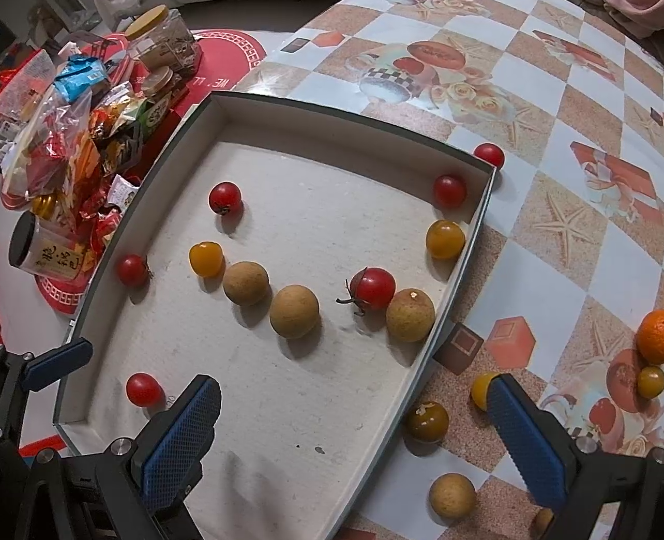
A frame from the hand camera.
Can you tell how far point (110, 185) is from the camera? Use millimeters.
About 435 mm.
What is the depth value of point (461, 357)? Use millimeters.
About 160 mm.
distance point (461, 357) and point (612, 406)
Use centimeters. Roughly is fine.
About 12 cm.
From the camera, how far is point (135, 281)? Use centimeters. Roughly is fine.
About 19 cm.
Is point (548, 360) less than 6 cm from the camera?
No.
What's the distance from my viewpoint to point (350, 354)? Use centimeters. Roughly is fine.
About 17 cm.
